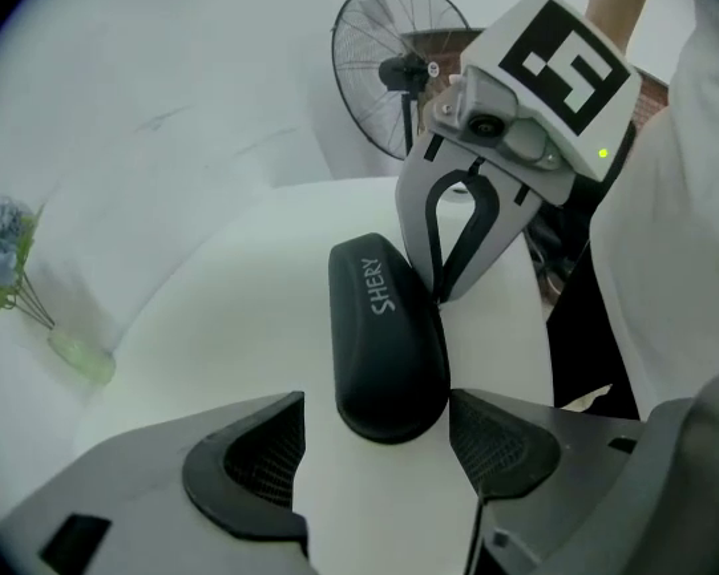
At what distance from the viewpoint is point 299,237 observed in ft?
1.00

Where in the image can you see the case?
(382, 333)

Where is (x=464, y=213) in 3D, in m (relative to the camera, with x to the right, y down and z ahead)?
(0.150, -0.109, 0.259)

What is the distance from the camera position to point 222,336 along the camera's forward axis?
0.668ft

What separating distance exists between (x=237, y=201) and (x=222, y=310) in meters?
0.37

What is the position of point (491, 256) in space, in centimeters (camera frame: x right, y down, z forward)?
(8.9, -2.2, 12.0)

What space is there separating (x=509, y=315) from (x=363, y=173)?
1.08m

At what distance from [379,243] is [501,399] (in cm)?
11.5

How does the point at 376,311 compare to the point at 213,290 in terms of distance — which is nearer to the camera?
the point at 376,311

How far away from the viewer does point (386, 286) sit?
0.372 feet

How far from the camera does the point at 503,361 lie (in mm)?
121

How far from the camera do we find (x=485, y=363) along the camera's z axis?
12.4 cm

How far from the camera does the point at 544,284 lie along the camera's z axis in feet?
2.87

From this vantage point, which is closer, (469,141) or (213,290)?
(469,141)

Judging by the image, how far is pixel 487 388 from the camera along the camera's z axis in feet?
0.37

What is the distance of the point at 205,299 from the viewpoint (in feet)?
0.84

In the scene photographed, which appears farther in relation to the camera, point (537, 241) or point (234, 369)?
point (537, 241)

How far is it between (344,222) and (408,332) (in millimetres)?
252
